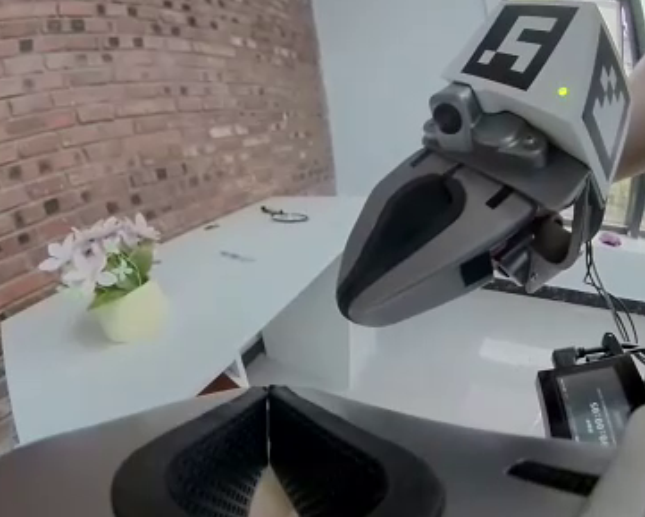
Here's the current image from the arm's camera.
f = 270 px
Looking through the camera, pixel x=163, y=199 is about 84.8 cm away.
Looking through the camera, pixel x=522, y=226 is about 11.1 cm away.
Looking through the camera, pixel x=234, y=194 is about 115.3 cm away.
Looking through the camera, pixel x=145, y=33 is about 64.4 cm away.
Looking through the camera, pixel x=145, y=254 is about 41.4 cm away.
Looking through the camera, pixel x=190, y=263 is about 66.7 cm away.
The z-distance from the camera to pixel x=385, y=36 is 141.4 cm.
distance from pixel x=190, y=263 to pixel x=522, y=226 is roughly 71.1 cm
